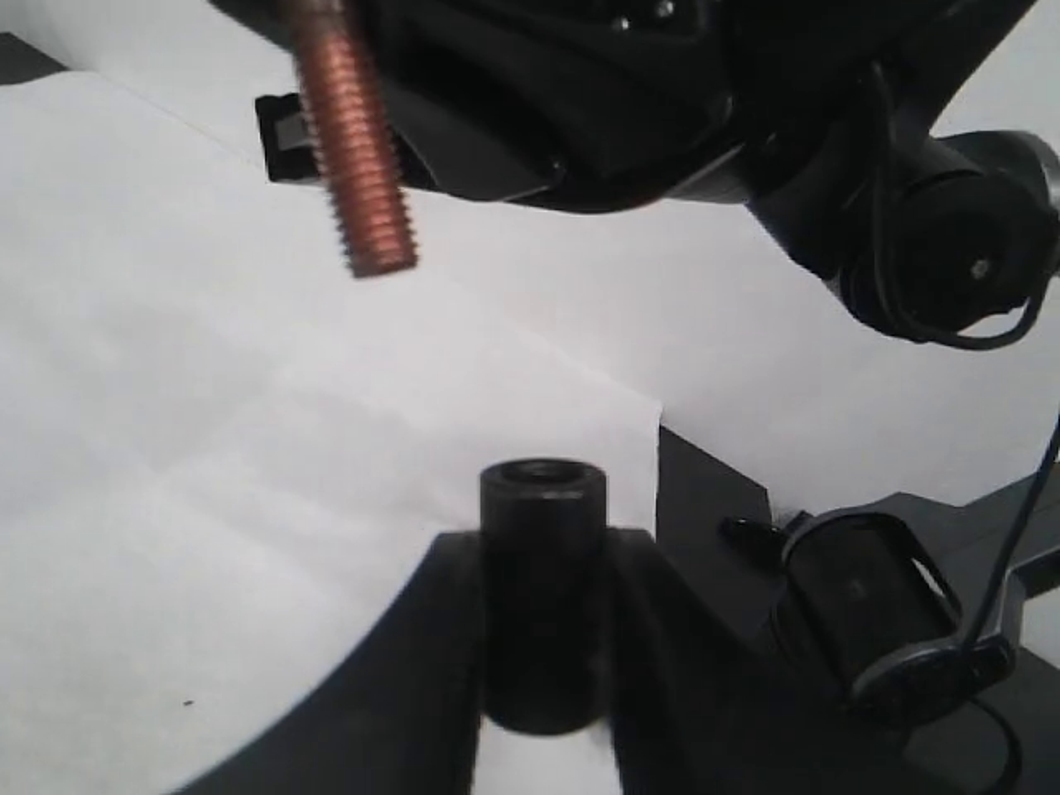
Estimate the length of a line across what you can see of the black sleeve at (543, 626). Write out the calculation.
Physical span ≈ 3.8 cm
Edges: (543, 457), (543, 734)
Span in the image = 734 - 457 = 277 px
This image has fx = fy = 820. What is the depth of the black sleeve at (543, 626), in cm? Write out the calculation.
Depth = focal length · physical span / span in the image = 820 · 3.8 / 277 = 11.2 cm
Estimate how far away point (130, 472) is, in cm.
39.8
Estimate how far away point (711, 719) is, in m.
0.071
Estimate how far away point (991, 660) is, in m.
0.345
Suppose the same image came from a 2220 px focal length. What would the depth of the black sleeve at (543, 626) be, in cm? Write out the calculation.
Depth = focal length · physical span / span in the image = 2220 · 3.8 / 277 = 30.5 cm
